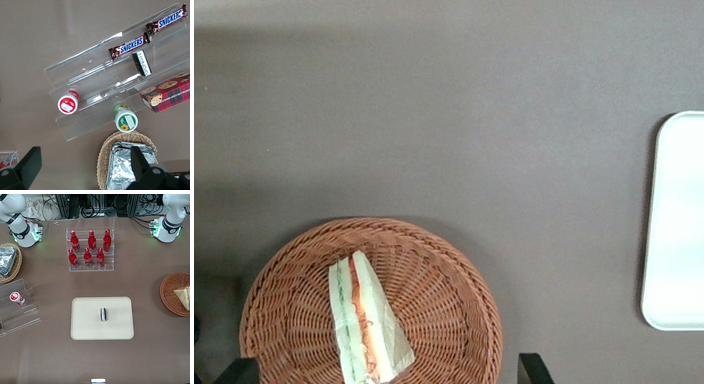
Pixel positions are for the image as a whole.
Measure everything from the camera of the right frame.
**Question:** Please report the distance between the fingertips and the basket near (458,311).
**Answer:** Around 369mm, I'd say.

